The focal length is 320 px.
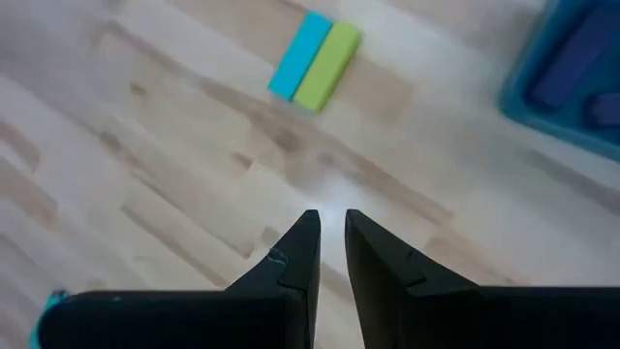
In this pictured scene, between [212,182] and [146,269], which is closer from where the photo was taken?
[212,182]

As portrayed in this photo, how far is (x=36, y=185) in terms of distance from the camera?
1.250 ft

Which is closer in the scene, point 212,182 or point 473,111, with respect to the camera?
point 473,111

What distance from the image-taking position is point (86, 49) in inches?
13.76

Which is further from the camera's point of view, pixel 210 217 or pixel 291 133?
pixel 210 217

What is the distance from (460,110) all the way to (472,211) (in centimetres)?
8.3

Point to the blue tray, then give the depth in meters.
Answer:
(572, 78), 0.220 meters

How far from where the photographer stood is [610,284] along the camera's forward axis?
23.4 cm

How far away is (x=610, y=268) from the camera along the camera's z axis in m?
0.233

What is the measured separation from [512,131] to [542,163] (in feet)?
0.108

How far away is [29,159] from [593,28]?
57.0 centimetres

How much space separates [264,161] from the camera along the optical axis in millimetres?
301

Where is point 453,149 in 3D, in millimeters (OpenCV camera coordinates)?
(119, -18, 257)

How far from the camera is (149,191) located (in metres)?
0.338

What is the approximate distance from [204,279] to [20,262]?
0.266 m

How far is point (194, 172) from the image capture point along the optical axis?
1.057 ft

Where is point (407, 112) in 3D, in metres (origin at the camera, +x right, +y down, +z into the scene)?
(0.083, -0.050, 0.265)

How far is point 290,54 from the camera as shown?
0.899 feet
